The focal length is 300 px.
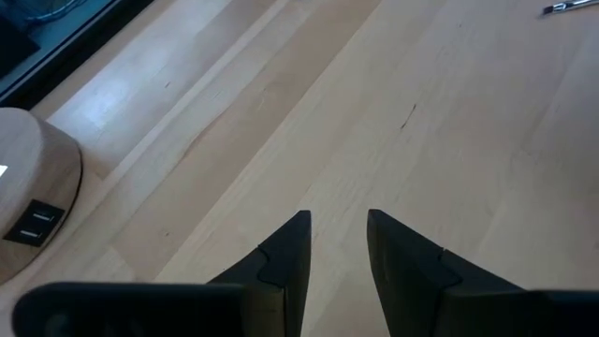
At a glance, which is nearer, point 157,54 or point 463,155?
point 463,155

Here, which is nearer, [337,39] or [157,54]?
[337,39]

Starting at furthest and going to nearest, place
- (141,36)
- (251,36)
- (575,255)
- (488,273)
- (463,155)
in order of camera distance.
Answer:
(141,36) → (251,36) → (463,155) → (575,255) → (488,273)

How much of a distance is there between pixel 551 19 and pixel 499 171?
4.98 inches

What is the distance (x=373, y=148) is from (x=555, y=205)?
95mm

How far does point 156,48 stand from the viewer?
0.286m

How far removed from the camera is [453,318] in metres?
0.052

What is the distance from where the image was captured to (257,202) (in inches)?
7.29

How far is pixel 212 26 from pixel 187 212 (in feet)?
0.608

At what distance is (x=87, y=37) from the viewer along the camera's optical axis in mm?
302

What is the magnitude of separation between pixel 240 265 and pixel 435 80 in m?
0.186

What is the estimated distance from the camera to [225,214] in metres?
0.185

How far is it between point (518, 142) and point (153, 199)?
0.226m

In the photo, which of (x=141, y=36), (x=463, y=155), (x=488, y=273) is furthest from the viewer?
(x=141, y=36)

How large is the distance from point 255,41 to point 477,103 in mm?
180

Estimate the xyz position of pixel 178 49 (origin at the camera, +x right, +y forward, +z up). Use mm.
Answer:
(-114, 278, 113)

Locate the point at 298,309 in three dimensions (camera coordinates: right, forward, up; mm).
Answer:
(-1, 78, -36)

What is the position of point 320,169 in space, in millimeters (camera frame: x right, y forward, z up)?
(11, 187, 1)

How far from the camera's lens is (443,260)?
6.7cm

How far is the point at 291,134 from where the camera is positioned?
20.4 centimetres

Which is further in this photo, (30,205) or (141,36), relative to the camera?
(141,36)

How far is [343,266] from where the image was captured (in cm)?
15.6

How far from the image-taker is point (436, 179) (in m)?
0.168
